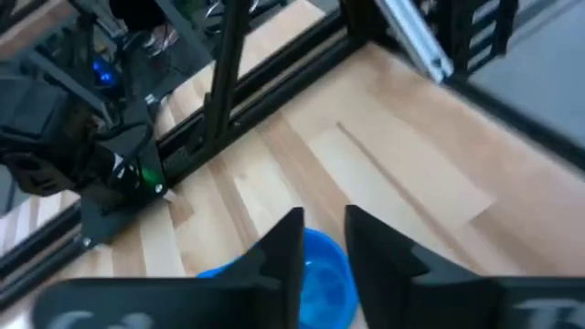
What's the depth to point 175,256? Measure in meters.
0.312
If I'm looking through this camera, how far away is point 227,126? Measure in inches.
13.5
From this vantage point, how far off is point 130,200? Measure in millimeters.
348
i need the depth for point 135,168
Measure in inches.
14.1
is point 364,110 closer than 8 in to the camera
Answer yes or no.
no
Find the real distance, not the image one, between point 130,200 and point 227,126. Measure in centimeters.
14.5
